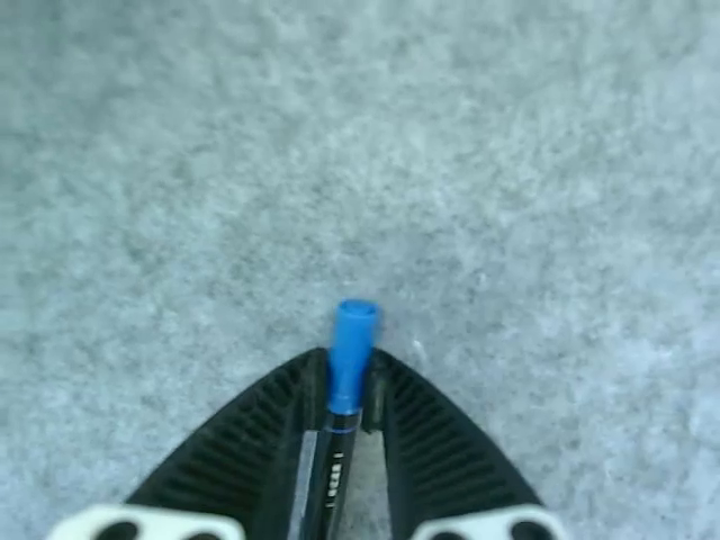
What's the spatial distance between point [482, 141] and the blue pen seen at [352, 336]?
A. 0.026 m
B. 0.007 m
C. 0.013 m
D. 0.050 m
D.
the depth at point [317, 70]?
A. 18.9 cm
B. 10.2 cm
B.
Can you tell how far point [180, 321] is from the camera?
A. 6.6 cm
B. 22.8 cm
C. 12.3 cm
C.
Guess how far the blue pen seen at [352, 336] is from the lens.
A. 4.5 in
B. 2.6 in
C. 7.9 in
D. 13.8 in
A.
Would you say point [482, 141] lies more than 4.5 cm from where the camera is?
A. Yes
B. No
A.
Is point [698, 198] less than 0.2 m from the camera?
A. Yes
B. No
A.
